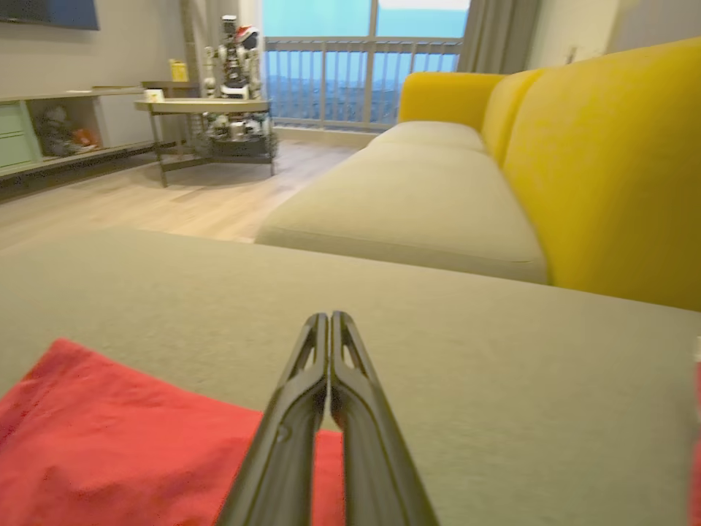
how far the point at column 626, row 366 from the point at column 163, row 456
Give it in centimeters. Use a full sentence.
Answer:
The actual distance between the point at column 626, row 366 and the point at column 163, row 456 is close to 36 cm.
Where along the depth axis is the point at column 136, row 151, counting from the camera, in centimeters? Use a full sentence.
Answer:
The point at column 136, row 151 appears at a camera distance of 300 cm.
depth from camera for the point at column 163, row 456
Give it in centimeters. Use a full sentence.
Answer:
The distance from the camera to the point at column 163, row 456 is 17 cm.
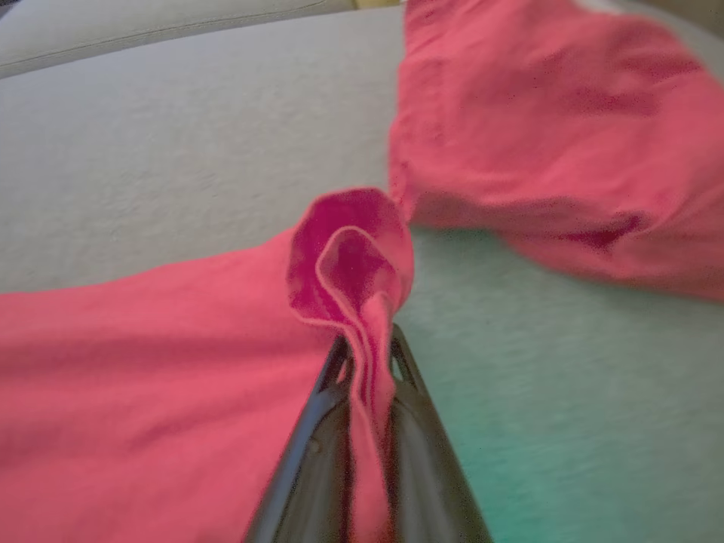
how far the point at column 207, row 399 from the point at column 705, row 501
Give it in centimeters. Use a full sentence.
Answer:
The actual distance between the point at column 207, row 399 and the point at column 705, row 501 is close to 16 cm.
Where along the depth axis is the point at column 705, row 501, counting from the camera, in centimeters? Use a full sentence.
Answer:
The point at column 705, row 501 appears at a camera distance of 11 cm.
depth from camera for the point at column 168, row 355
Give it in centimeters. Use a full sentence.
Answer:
The distance from the camera to the point at column 168, row 355 is 12 cm.
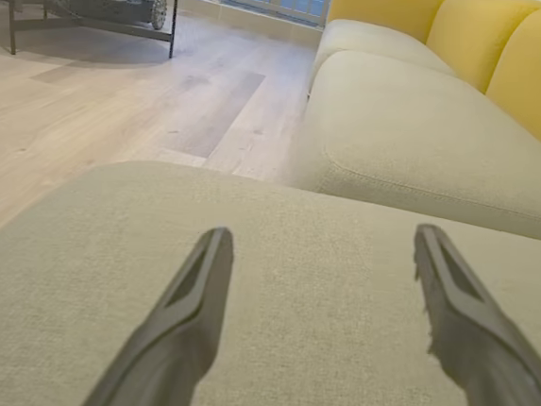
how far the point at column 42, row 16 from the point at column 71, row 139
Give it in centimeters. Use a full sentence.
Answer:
The actual distance between the point at column 42, row 16 and the point at column 71, row 139 is close to 153 cm.
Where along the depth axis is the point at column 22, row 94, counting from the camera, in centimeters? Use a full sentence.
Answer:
The point at column 22, row 94 appears at a camera distance of 160 cm.
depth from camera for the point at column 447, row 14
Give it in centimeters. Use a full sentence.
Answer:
The distance from the camera to the point at column 447, row 14 is 243 cm.
